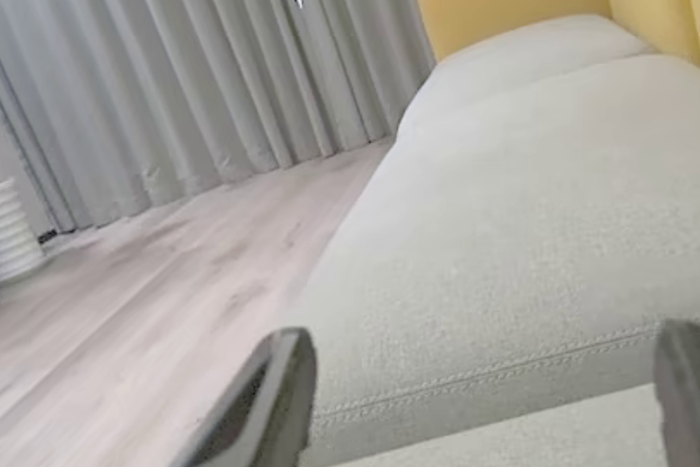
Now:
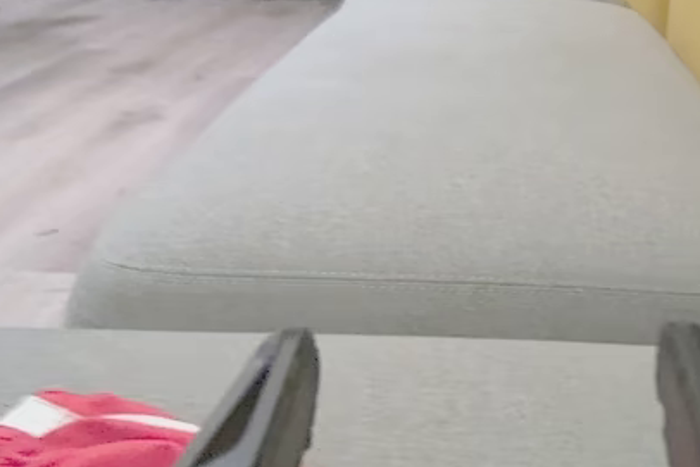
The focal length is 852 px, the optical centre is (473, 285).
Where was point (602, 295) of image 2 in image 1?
out of view
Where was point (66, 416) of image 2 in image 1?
out of view
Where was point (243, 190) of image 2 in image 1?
[352, 326]
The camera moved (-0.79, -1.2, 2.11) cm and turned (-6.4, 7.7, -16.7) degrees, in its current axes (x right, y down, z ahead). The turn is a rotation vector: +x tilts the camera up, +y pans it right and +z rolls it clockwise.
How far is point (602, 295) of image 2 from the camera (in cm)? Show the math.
Same point in image 1: out of view, so can't triangulate
Estimated depth ≈ 55.8 cm
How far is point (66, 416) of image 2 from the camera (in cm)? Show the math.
Same point in image 1: out of view, so can't triangulate
Estimated depth ≈ 28.7 cm
